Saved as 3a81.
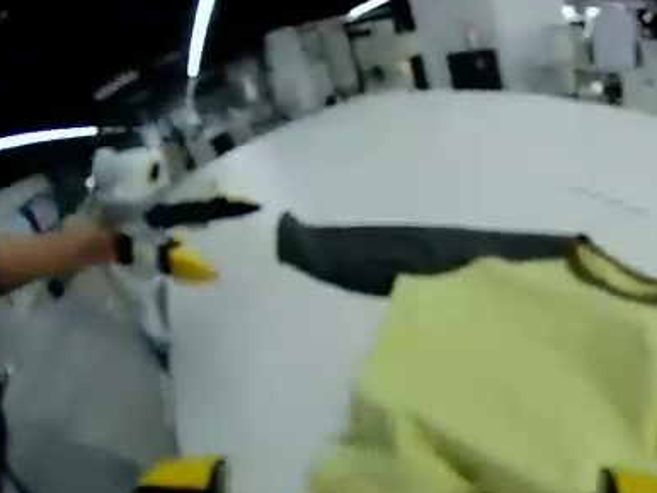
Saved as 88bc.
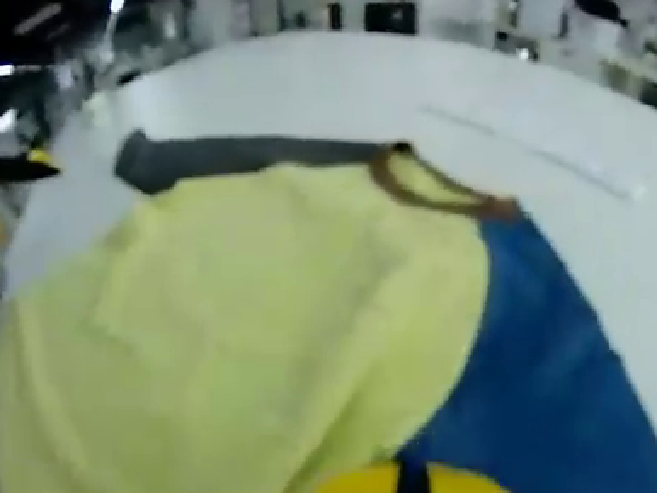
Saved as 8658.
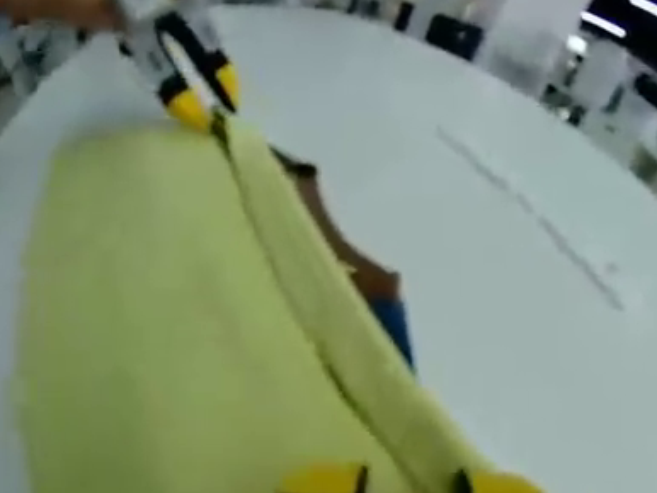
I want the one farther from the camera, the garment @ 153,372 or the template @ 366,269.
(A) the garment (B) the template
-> (B) the template
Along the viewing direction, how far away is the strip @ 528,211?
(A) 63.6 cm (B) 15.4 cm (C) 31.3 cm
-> (C) 31.3 cm
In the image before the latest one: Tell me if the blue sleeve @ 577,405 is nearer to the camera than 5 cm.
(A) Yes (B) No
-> (B) No
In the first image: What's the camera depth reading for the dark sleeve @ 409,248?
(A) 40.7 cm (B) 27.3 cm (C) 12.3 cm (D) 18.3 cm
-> (A) 40.7 cm
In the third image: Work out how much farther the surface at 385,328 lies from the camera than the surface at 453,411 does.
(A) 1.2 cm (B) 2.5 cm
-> (B) 2.5 cm
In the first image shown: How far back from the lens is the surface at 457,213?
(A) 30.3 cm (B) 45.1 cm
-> (B) 45.1 cm
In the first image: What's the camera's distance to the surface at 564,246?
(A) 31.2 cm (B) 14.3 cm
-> (A) 31.2 cm
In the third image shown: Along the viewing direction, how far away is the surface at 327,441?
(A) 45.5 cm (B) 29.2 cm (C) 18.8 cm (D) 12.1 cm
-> (D) 12.1 cm
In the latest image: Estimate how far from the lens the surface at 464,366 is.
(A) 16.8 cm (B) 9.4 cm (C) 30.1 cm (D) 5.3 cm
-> (A) 16.8 cm
